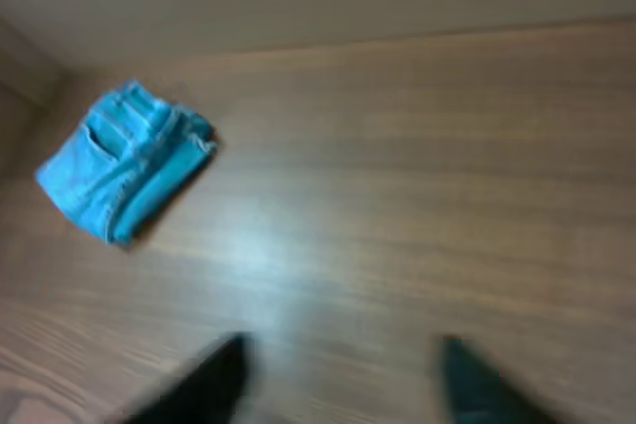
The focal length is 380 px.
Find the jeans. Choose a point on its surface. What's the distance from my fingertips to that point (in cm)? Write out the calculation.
Where the fingertips would meet: pixel (344, 351), depth ≈ 9.5 cm
Jeans: pixel (120, 159), depth ≈ 55.9 cm
Forward = object depth − fingertip depth = 55.9 − 9.5 = 46.4 cm
Right of the fingertips ≈ -33.0 cm
Down from the fingertips ≈ -11.1 cm
Straight-line distance = √(forward² + right² + down²) = √(46.4² + (-33.0)² + (-11.1)²) = 58.0 cm
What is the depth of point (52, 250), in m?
0.630
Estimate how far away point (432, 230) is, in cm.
44.3
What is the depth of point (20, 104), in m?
0.789
